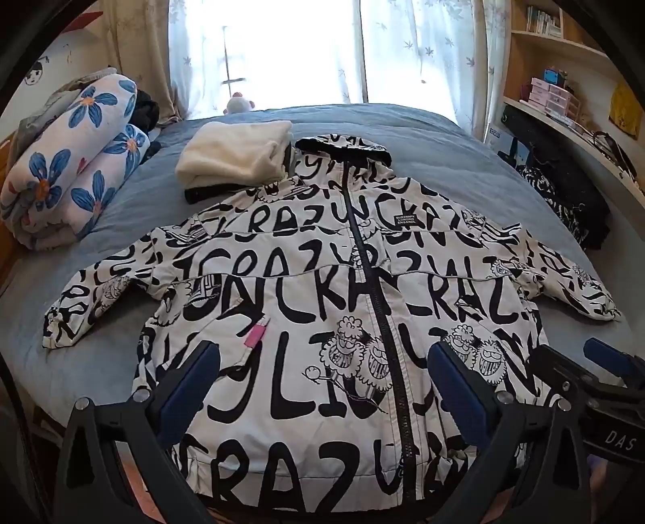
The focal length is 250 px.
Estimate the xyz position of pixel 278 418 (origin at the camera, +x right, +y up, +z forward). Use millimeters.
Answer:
(-42, -142, 208)

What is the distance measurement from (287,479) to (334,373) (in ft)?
0.410

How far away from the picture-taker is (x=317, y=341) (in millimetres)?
283

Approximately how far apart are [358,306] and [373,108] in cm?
115.3

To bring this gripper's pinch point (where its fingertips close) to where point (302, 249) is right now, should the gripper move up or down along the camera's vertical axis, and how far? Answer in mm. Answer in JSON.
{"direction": "up", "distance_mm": 71}

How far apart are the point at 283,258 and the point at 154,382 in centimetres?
26.2

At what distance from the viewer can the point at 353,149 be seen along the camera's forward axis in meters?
0.571

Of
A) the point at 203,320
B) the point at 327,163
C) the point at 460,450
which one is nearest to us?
the point at 460,450

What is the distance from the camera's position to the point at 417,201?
0.490 meters

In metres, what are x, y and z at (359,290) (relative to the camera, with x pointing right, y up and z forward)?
(0.052, -0.023, 0.329)

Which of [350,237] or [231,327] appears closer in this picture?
[231,327]

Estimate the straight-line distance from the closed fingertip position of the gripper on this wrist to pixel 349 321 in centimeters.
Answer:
17.1

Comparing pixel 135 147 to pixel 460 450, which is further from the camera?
pixel 135 147

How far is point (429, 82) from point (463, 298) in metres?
1.395

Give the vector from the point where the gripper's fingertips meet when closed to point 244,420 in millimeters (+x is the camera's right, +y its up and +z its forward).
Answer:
(-76, -111, 75)

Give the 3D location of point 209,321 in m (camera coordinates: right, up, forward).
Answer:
(-0.151, -0.065, 0.306)

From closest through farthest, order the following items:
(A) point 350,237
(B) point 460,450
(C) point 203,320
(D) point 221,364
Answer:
(B) point 460,450 → (D) point 221,364 → (C) point 203,320 → (A) point 350,237

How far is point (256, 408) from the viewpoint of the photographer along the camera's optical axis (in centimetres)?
21.7

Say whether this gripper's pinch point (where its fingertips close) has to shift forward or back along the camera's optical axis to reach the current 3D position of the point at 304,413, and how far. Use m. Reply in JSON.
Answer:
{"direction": "forward", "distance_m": 0.083}

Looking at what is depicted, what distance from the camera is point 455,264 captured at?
0.360 m

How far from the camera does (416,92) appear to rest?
107.4 centimetres

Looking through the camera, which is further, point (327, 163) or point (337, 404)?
point (327, 163)

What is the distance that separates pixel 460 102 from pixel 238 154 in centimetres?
131.1

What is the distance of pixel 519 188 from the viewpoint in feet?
1.916

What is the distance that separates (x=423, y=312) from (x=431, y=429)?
0.152 meters

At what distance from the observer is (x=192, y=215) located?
1.580 feet

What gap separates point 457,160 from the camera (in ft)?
2.192
